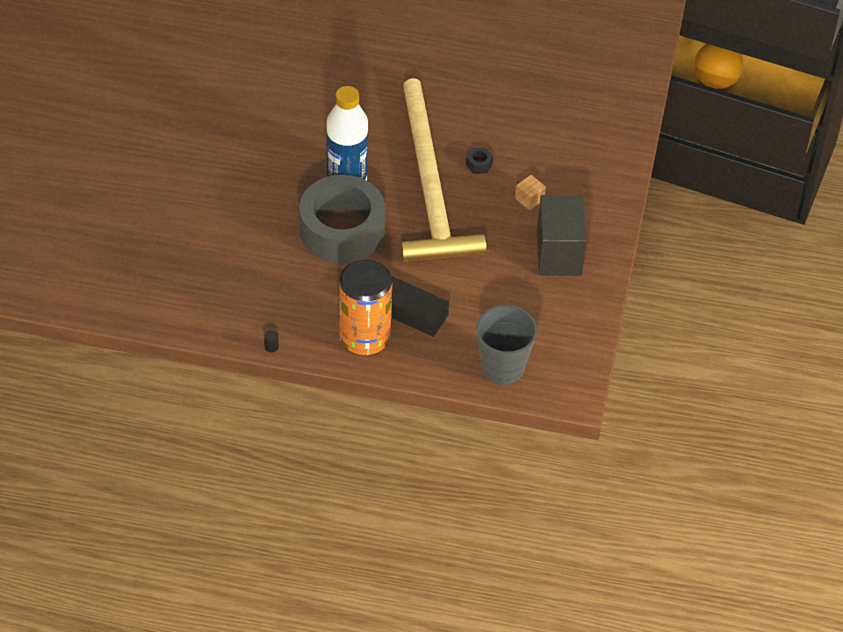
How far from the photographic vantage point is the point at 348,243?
3.172 m

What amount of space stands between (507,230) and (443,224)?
3.58 inches

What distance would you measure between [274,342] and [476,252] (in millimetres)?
305

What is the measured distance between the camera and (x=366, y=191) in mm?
3218

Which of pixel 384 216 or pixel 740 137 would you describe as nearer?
pixel 384 216

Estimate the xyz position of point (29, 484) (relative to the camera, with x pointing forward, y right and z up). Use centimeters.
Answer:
(398.8, -64.5, -27.8)

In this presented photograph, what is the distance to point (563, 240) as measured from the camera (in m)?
3.144

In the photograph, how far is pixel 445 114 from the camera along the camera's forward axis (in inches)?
132.67

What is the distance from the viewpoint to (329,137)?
3.201m

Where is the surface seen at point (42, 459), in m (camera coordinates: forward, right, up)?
(4.019, -0.628, -0.238)

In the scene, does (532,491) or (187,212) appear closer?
(187,212)

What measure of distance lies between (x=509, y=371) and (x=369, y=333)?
184 millimetres

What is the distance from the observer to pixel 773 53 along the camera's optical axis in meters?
4.067

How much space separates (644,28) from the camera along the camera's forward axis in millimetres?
3482

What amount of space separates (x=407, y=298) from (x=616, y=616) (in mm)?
949

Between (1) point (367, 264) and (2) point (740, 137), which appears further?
(2) point (740, 137)

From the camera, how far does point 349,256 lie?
3194 mm
